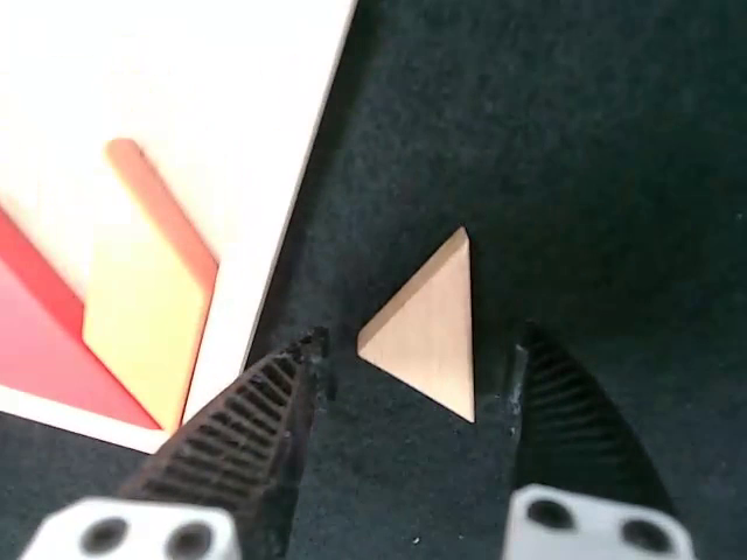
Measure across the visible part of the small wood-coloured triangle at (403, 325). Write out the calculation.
Real span ≈ 2.6 cm
Edge pixels: (364, 326), (472, 324)
Apparent span = √((472 - 364)² + (326 - 324)²) = 108 px
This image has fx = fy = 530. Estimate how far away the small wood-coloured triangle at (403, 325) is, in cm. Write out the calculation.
Distance = focal length × real span / apparent span = 530 × 2.6 / 108 = 12.8 cm
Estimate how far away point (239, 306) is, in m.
0.120
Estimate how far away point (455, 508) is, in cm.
15.6
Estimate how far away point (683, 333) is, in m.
0.124
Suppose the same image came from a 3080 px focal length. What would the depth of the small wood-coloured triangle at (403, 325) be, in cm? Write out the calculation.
Distance = focal length × real span / apparent span = 3080 × 2.6 / 108 = 74.1 cm
